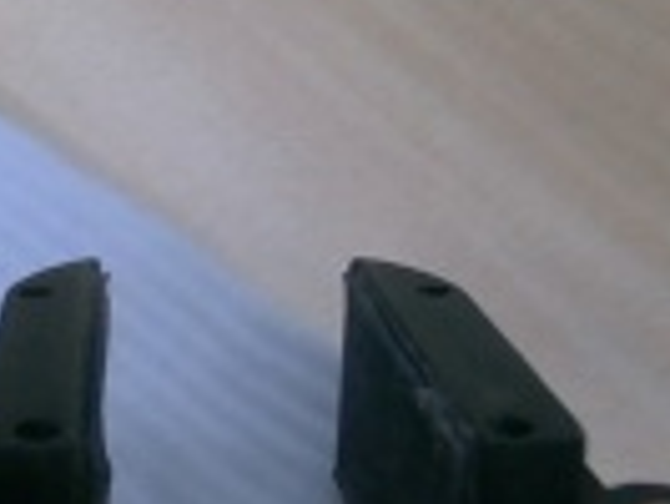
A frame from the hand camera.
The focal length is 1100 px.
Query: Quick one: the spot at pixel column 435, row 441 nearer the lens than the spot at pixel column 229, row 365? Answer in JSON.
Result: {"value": true}
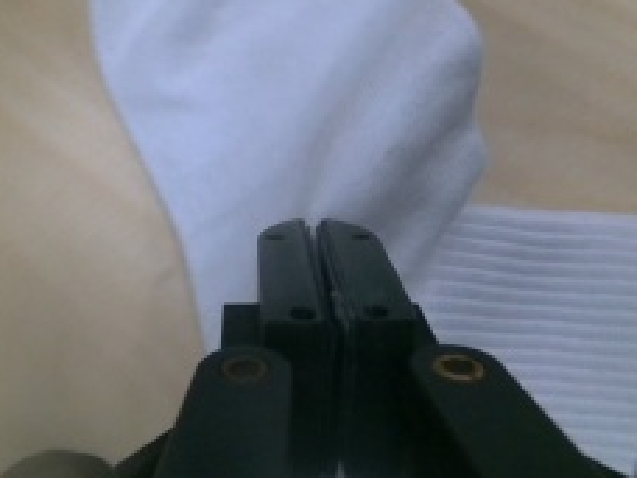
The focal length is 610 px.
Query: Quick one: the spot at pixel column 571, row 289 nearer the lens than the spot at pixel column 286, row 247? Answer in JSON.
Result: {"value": false}
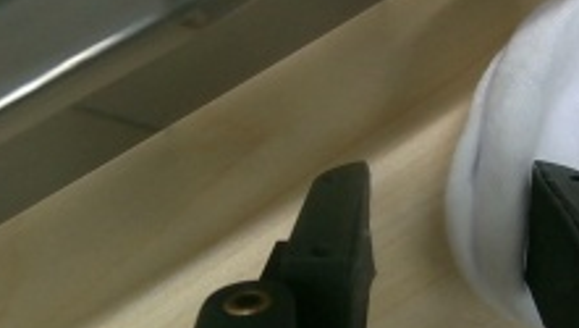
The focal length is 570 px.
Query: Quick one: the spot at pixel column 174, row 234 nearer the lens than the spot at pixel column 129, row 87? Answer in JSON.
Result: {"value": false}
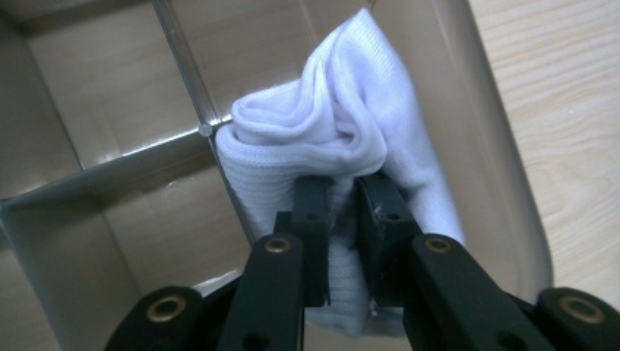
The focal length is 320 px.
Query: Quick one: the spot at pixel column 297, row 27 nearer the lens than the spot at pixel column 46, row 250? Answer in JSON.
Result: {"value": false}
